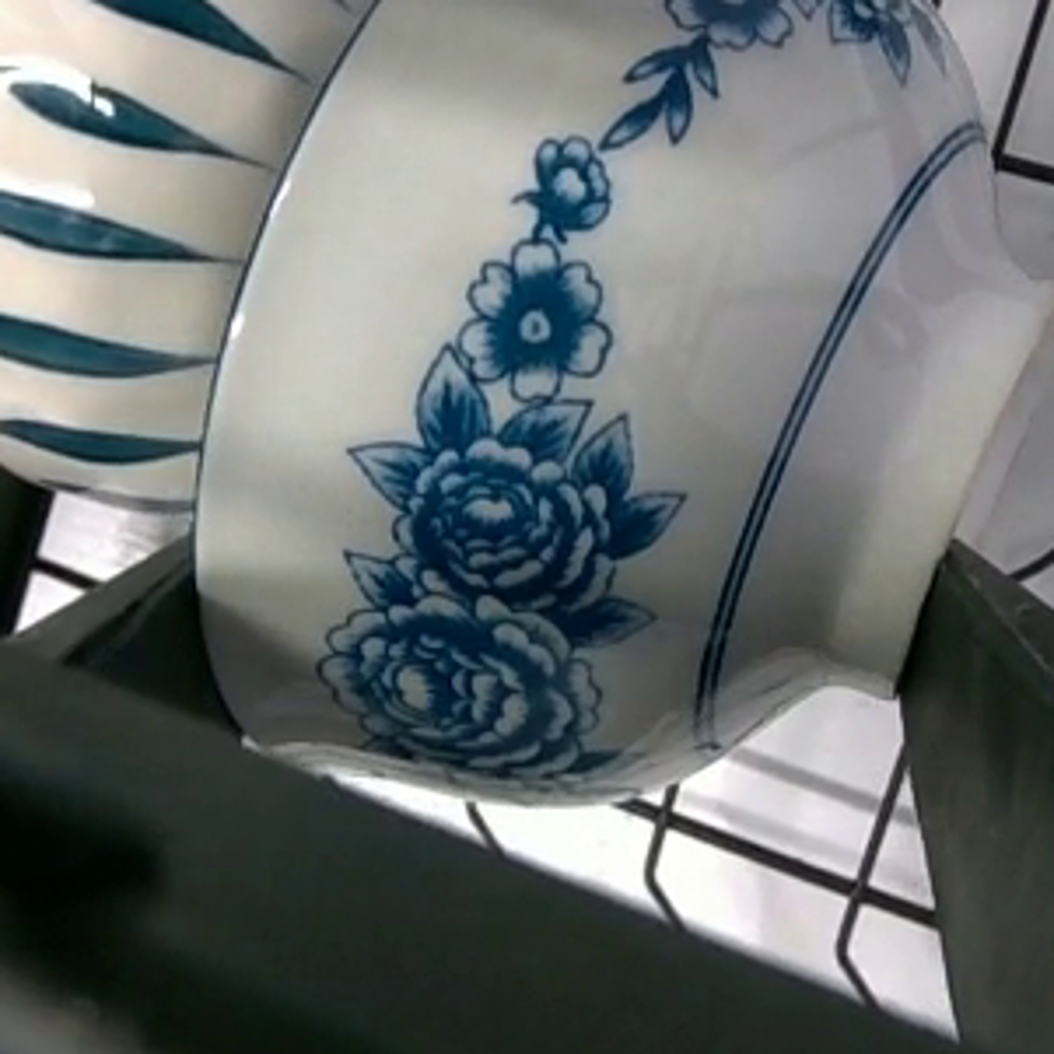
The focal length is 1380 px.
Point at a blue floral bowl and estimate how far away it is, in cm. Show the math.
Position in the image: (639, 330)
Edge pixels: (280, 188), (976, 518)
Size in the image = sqrt((976 - 280)**2 + (518 - 188)**2) = 770 px
Physical size ~ 6.7 cm
Distance = focal length * physical size / size in the image = 1380 * 6.7 / 770 = 12.0 cm
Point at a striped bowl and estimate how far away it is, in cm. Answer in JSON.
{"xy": [162, 8], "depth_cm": 17.1}
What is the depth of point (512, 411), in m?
0.111
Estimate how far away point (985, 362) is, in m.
0.123
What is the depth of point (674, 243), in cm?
11.1
